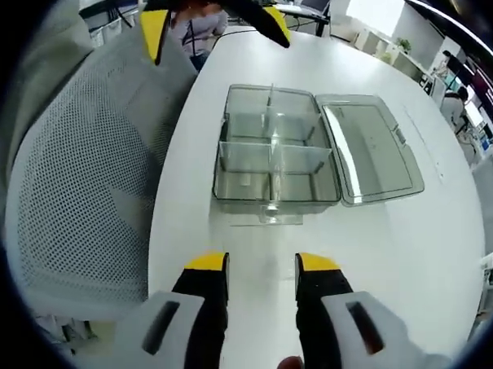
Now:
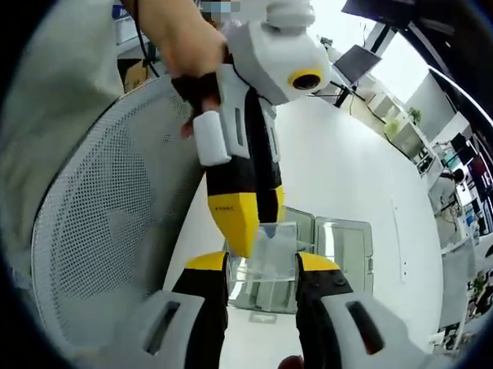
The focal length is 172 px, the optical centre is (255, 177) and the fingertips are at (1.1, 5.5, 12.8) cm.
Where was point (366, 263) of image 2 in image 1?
[394, 136]
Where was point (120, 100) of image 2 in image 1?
[94, 51]
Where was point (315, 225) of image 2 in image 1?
[318, 107]
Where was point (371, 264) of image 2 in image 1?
[400, 137]
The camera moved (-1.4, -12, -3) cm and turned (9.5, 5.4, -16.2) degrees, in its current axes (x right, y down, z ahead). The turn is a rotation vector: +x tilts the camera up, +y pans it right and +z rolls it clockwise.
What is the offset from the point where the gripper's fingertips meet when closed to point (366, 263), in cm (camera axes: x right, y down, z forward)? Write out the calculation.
Same point in image 1: (394, 136)
Lens distortion: too large to triangulate
Depth by eye ≈ 22.1 cm
Right of the camera ≈ 18.8 cm
Down from the camera ≈ 14.7 cm
Offset = (right, down, depth) − fingertips = (18.8, 14.7, 22.1) − (1.1, 5.5, 12.8) = (17.7, 9.2, 9.3) cm
Between the fingers? no
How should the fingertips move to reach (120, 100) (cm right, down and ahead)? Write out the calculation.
Same point in image 1: (94, 51)
Lens distortion: too large to triangulate
Depth by eye ≈ 14.2 cm
Right of the camera ≈ -16.2 cm
Down from the camera ≈ -9.2 cm
Offset = (right, down, depth) − fingertips = (-16.2, -9.2, 14.2) − (1.1, 5.5, 12.8) = (-17.3, -14.7, 1.4) cm
Between the fingers? no
